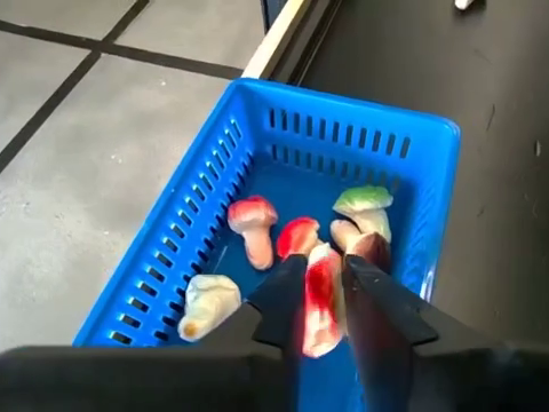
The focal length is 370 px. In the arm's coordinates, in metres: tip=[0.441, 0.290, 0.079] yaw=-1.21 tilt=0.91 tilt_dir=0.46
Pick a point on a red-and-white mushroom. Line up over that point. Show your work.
Red-and-white mushroom: pixel (252, 212)
Where the gripper would land: (332, 305)
Gap right in the image ≈ -0.038 m
Gap up in the image ≈ 0.054 m
Image right, in the arm's axes = (cos(yaw), sin(yaw)) = (cos(-1.21), sin(-1.21)) = (0.353, -0.936)
Image up, in the arm's axes = (-sin(yaw), cos(yaw)) = (0.936, 0.353)
Move = gap right × image right + gap up × image up = -0.038 × (0.353, -0.936) + 0.054 × (0.936, 0.353) = (0.037, 0.055) m
New position = tip + move = (0.441, 0.290) + (0.037, 0.055) = (0.478, 0.345) m
Length of the move = √(0.037² + 0.055²) = 0.066 m
Lined up before moving (within 0.02 m)? 0.066 ≥ 0.02, so no
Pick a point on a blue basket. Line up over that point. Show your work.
Blue basket: pixel (293, 143)
Where the gripper would land: (332, 305)
Gap right in the image ≈ -0.017 m
Gap up in the image ≈ 0.095 m
Image right, in the arm's axes = (cos(yaw), sin(yaw)) = (cos(-1.21), sin(-1.21)) = (0.353, -0.936)
Image up, in the arm's axes = (-sin(yaw), cos(yaw)) = (0.936, 0.353)
Move = gap right × image right + gap up × image up = -0.017 × (0.353, -0.936) + 0.095 × (0.936, 0.353) = (0.083, 0.049) m
New position = tip + move = (0.441, 0.290) + (0.083, 0.049) = (0.524, 0.339) m
Length of the move = √(0.083² + 0.049²) = 0.096 m
Lined up before moving (within 0.02 m)? 0.096 ≥ 0.02, so no
